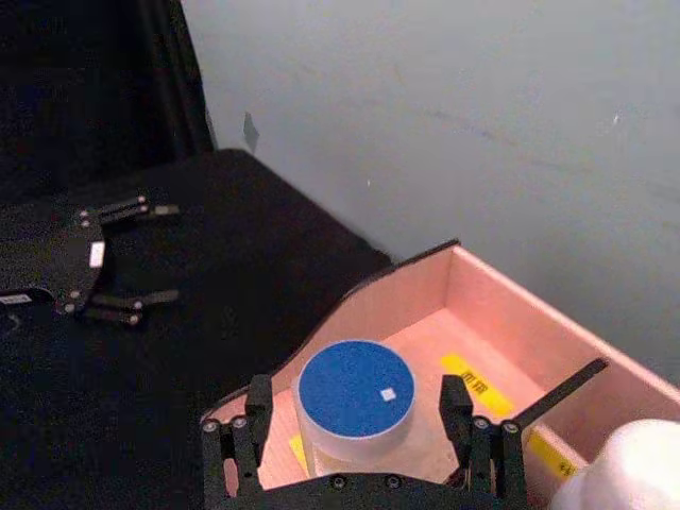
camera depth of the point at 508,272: 352 millimeters.
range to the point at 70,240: 299 millimeters.
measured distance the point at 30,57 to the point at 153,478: 717 millimeters.
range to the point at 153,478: 300 millimeters.
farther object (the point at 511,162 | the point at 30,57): The point at 30,57.
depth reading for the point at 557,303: 322 millimeters.
